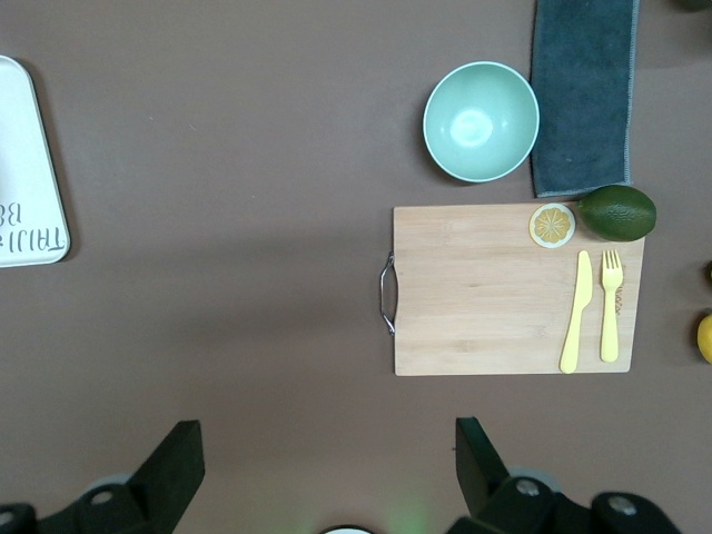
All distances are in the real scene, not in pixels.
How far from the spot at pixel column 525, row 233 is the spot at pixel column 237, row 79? roughly 417 millimetres
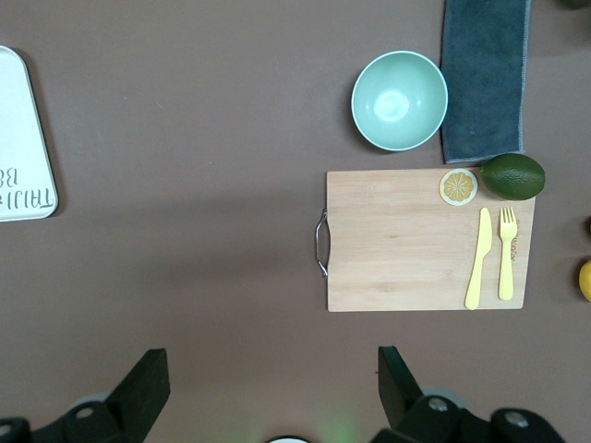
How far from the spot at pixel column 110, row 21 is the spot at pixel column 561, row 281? roughly 826 millimetres
